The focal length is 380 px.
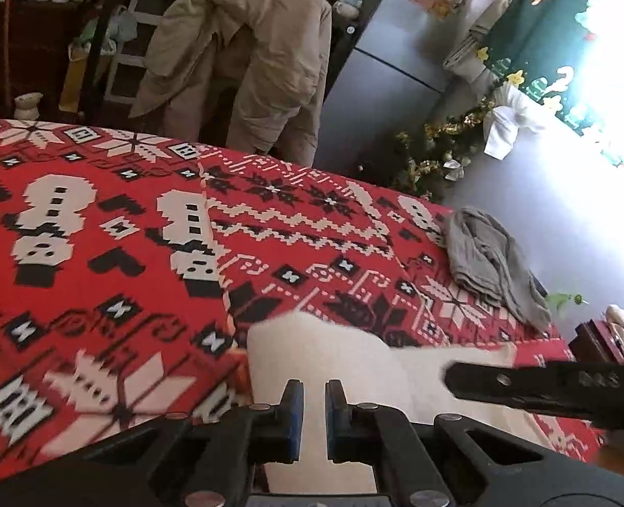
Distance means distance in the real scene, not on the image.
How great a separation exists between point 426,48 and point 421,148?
463 mm

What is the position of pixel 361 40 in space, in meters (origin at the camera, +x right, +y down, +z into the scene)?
(0.190, -0.862, 1.352)

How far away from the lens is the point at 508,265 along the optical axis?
21.34 inches

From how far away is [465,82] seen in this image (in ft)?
4.85

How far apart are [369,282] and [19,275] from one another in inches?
12.54

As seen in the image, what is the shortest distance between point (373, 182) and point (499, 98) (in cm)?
67.8

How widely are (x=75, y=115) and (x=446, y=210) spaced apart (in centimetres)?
147.3

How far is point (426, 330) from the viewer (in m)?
0.36

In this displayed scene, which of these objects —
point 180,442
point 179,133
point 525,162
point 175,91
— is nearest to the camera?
point 180,442

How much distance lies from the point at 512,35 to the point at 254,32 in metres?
0.94

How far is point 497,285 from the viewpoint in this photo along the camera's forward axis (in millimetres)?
483

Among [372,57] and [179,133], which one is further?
[372,57]

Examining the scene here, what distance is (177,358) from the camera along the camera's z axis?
0.738 feet

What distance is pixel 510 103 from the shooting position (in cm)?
124.4

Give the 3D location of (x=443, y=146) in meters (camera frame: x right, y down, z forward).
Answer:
(0.534, -0.454, 1.466)

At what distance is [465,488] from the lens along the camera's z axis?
0.210 ft

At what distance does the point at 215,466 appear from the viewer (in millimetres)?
65

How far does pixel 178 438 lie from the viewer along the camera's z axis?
7.5 centimetres

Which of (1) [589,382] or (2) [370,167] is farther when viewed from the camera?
(2) [370,167]

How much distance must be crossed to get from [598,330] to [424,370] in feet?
2.18

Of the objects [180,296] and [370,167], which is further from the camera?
[370,167]

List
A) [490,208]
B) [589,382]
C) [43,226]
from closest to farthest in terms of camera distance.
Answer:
[589,382], [43,226], [490,208]

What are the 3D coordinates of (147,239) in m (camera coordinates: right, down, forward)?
(-0.135, -0.014, 0.294)
